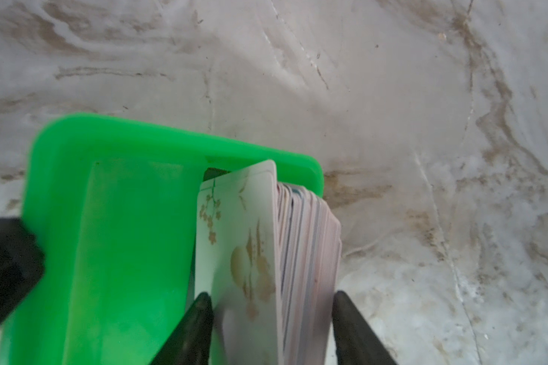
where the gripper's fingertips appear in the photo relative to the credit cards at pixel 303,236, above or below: below
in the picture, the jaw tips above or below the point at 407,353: above
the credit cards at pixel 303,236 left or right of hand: right
